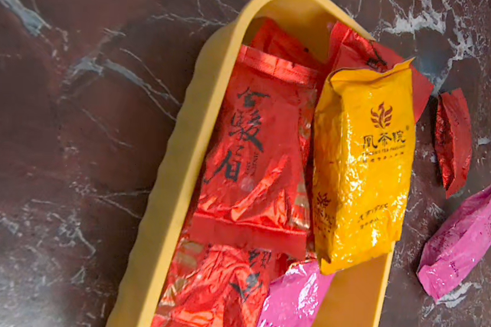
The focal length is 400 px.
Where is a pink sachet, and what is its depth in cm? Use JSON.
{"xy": [462, 239], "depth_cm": 40.4}
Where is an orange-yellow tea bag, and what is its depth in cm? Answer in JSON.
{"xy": [363, 111], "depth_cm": 20.2}
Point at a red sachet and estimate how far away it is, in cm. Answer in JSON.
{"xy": [454, 121], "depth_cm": 40.6}
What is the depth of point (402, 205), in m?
0.236
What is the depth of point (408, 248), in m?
0.400
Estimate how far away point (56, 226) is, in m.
0.203
